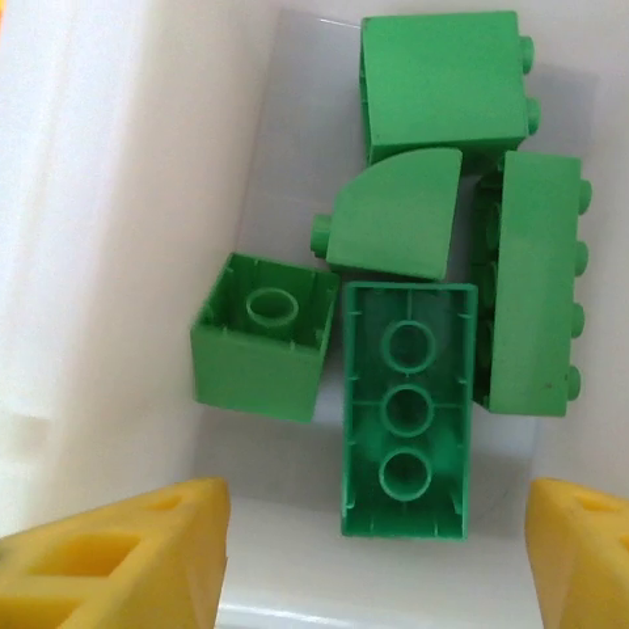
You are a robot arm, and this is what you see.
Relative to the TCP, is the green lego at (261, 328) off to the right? no
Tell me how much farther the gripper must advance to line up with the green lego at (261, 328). 44 mm
